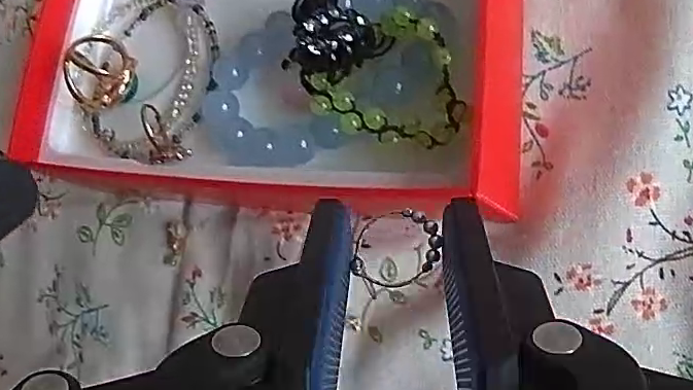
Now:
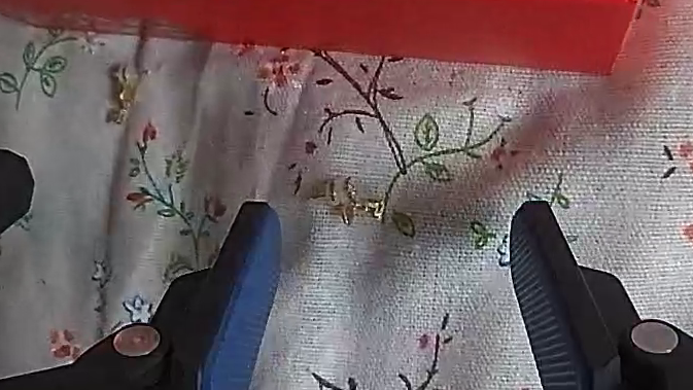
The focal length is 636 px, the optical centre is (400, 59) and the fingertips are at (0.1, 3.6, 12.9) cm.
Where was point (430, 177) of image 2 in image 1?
[392, 301]
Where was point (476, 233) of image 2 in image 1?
[423, 338]
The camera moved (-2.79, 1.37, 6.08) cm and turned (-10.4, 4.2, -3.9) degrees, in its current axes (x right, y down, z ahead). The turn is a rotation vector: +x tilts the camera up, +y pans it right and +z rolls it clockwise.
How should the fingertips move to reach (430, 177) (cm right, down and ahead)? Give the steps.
Match in image 1: (392, 301)
Lens distortion: small
With the camera's turn undone = (392, 301) rotated by (10.4, -4.2, 3.9) degrees = (335, 174)
Disparity in x = 335 - 430 = -95 px
Pixels from centre = 335 - 400 = -65 px
Depth = (focal length × move right - pixels from centre × move ahead) / disparity = (636 × (-2.79) - (-65) × 6.08) / (-95) = (-1774.44 - (-395.2)) / (-95) = -1379.24 / (-95) = 14.5 cm
Right of the camera = (x - centre x) × depth / focal length = (430 - 400) × 14.5 / 636 = 0.7 cm
Down from the camera = (y - centre y) × depth / focal length = (177 - 59) × 14.5 / 636 = 2.7 cm
From the fingertips = (right, down, depth) - fingertips = (0.7, 2.7, 14.5) - (0.1, 3.6, 12.9) = (0.6, -0.9, 1.6) cm
Would the fingertips close on that exact spot? no
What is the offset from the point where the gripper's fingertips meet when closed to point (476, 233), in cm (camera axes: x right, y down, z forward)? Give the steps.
Match in image 1: (423, 338)
Lens distortion: noticeable, but triangulation still works here
With the camera's turn undone = (423, 338) rotated by (10.4, -4.2, 3.9) degrees = (362, 209)
Disparity in x = 362 - 476 = -114 px
Pixels from centre = 362 - 400 = -38 px
Depth = (focal length × move right - pixels from centre × move ahead) / disparity = (636 × (-2.79) - (-38) × 6.08) / (-114) = (-1774.44 - (-231.04)) / (-114) = -1543.4 / (-114) = 13.5 cm
Right of the camera = (x - centre x) × depth / focal length = (476 - 400) × 13.5 / 636 = 1.6 cm
Down from the camera = (y - centre y) × depth / focal length = (233 - 59) × 13.5 / 636 = 3.7 cm
From the fingertips = (right, down, depth) - fingertips = (1.6, 3.7, 13.5) - (0.1, 3.6, 12.9) = (1.5, 0.1, 0.6) cm
Would the fingertips close on that exact spot? maybe
